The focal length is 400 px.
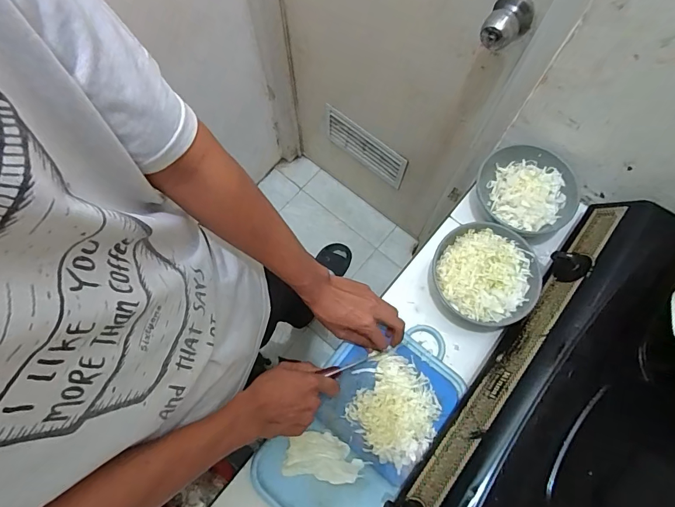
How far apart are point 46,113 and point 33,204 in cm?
6.5

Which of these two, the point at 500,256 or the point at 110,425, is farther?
the point at 500,256

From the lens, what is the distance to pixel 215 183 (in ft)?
1.220

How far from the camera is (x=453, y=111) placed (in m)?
0.937

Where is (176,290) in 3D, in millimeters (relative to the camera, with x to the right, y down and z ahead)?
(-152, 34, 378)

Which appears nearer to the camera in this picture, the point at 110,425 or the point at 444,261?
the point at 110,425

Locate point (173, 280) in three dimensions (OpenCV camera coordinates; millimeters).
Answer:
(-156, 25, 380)

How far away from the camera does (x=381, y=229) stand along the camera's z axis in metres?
1.555

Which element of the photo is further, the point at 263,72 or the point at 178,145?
the point at 263,72

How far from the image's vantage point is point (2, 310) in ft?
0.737

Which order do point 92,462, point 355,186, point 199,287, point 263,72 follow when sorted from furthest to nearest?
1. point 355,186
2. point 263,72
3. point 199,287
4. point 92,462

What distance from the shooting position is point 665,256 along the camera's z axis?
1.799 ft

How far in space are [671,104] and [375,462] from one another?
600mm

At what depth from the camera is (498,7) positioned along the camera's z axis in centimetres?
60.7

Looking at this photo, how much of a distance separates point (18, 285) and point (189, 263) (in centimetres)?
18.3

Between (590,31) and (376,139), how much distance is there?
0.748 meters

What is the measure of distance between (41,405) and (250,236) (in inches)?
9.17

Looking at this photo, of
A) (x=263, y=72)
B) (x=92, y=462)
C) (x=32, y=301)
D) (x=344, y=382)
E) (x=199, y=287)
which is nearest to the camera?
(x=32, y=301)

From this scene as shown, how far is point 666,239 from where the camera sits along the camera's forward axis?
1.827 feet

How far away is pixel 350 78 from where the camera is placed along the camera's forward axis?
3.686 ft

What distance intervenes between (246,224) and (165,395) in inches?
7.18

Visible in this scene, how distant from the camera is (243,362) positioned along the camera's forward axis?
0.491 metres

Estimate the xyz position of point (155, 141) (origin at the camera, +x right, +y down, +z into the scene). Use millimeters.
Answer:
(-142, -87, 313)
